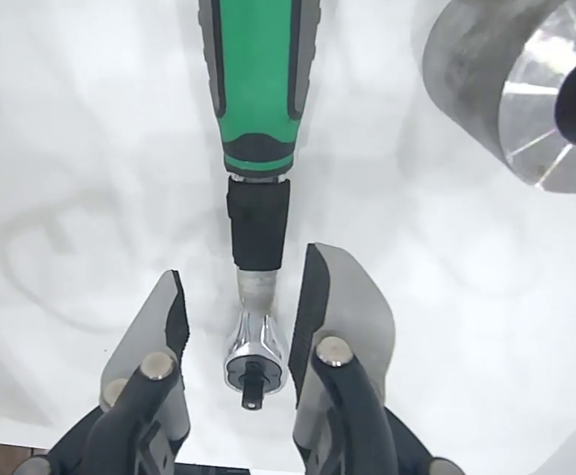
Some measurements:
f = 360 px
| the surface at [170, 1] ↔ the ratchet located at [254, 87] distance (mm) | 39 |
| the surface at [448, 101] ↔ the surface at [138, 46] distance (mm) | 90 |
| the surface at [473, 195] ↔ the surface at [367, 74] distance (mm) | 58 |
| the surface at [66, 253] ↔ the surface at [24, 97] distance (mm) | 68 |
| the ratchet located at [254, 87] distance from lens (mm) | 90 |
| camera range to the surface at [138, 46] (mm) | 105 |
